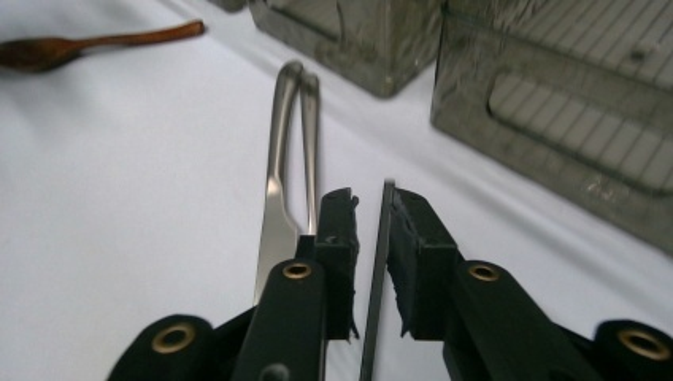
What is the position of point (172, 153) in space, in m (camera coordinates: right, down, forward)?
(-0.110, -0.025, 0.232)

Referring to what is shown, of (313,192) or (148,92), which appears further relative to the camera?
(148,92)

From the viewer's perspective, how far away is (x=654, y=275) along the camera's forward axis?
0.500 ft

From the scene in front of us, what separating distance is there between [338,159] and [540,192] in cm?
11.2

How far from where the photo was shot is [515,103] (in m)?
0.215

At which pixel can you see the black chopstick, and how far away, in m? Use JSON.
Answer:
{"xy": [378, 267], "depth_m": 0.172}

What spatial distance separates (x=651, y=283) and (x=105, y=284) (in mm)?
268

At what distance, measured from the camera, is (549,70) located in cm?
13.8

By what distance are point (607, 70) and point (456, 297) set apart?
0.114 metres

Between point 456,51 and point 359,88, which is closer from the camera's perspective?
point 456,51

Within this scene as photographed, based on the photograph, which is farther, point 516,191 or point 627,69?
point 627,69

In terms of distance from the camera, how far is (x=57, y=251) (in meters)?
0.203

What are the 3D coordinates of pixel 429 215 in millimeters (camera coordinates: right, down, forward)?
(22, 6, 82)

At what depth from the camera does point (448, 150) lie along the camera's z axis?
203mm

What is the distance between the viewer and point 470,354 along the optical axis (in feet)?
0.198

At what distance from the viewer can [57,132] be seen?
0.260 meters

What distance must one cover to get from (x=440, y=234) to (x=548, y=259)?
0.120m

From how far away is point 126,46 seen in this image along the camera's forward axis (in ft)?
1.010
